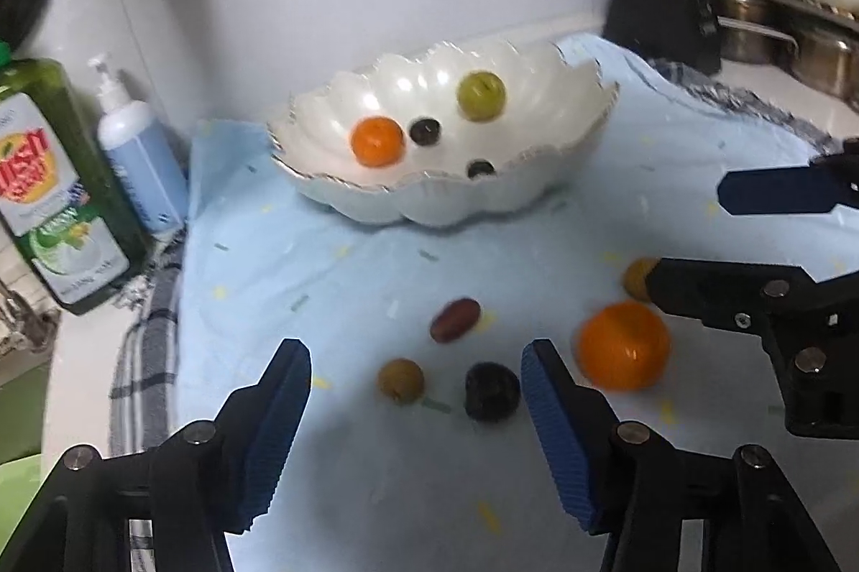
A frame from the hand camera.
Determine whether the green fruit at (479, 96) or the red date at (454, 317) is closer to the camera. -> The nearer one is the red date.
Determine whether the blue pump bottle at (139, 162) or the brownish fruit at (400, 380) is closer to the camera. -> The nearer one is the brownish fruit.
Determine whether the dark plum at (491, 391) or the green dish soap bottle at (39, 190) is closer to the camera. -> The nearer one is the dark plum.
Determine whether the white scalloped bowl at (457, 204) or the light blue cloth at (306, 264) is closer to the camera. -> The nearer one is the white scalloped bowl.
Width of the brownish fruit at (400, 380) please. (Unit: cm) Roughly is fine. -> Around 2 centimetres across.
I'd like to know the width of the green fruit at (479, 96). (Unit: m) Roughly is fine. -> roughly 0.05 metres
